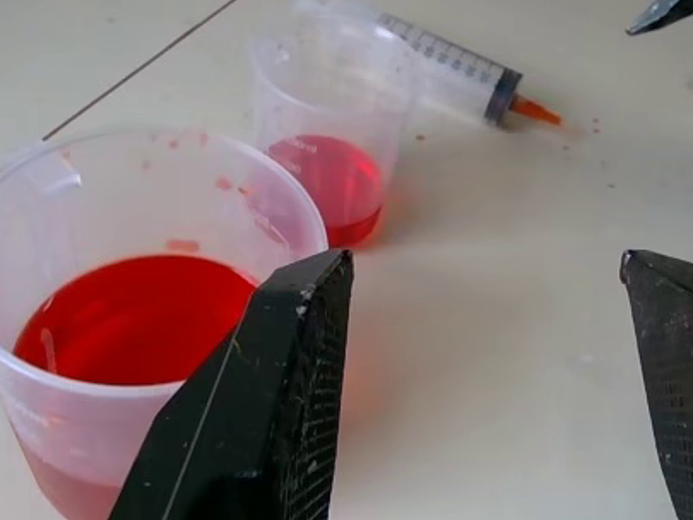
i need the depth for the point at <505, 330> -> approx. 31.2 cm
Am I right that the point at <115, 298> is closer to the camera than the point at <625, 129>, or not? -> yes
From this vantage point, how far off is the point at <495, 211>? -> approx. 36.8 cm
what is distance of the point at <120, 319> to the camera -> approx. 24.8 cm
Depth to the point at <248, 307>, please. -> approx. 7.9 cm
